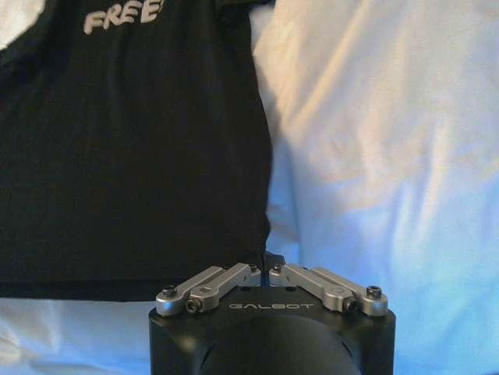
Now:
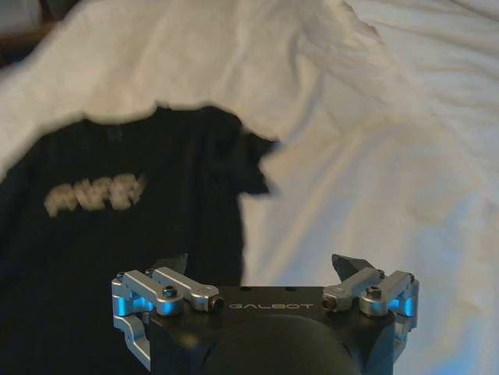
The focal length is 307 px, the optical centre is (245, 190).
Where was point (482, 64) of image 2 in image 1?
out of view
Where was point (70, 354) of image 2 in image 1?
[124, 210]
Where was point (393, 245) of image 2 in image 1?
[458, 54]
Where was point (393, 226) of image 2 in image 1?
[458, 33]
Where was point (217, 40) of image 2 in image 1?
out of view
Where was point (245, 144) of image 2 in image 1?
out of view
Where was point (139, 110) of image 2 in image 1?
out of view
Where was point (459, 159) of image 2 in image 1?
out of view
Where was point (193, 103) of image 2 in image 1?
out of view
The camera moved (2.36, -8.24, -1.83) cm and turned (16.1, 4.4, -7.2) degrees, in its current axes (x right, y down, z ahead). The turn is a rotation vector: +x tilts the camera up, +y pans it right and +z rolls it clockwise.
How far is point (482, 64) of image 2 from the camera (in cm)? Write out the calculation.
Match in image 1: out of view, so can't triangulate
Depth ≈ 43.7 cm
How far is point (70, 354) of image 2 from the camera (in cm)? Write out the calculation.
Match in image 1: (124, 210)
Lens distortion: small
Without the rotation = (124, 210) rotated by (-16.1, -4.4, 7.2) degrees = (81, 284)
Shift in y = 284 - 354 = -70 px
Pixels from centre = 284 - 190 = 94 px
Depth = (focal length * move down - pixels from centre * move ahead) / shift = (307 * (-8.24) - 94 * (-1.83)) / (-70) = (-2529.68 - (-172.02)) / (-70) = -2357.66 / (-70) = 33.7 cm
